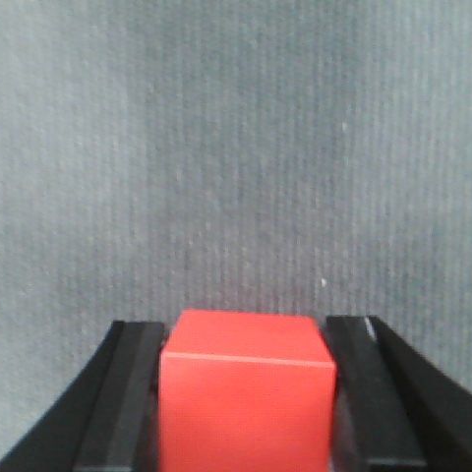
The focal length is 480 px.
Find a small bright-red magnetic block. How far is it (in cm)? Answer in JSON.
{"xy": [246, 390], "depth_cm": 9.5}
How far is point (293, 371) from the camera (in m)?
0.094
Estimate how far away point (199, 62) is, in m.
0.123
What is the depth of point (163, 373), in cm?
9.4
